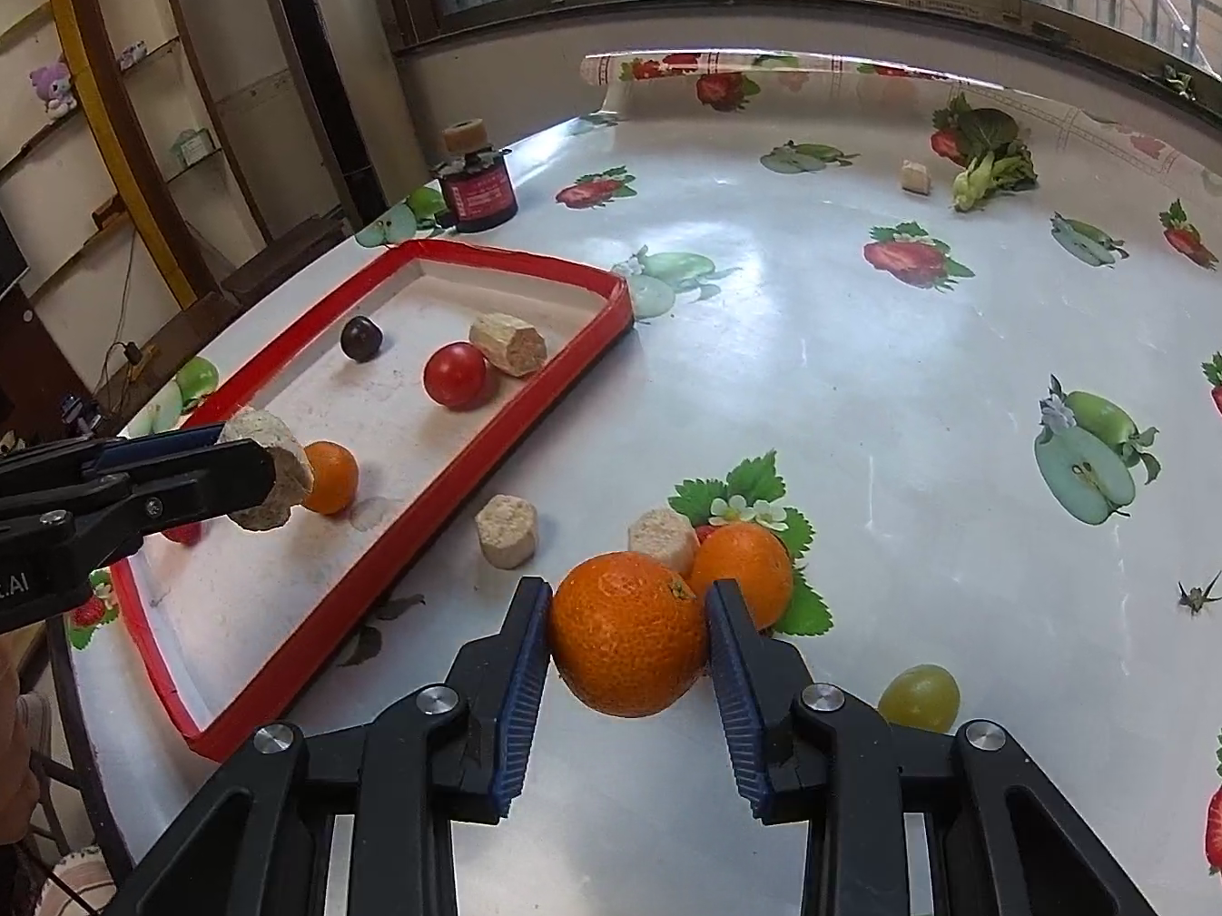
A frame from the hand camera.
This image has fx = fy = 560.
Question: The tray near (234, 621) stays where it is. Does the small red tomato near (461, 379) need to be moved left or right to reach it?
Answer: left

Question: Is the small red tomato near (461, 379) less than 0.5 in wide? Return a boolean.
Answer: false

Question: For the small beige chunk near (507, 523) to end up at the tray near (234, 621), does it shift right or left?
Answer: left

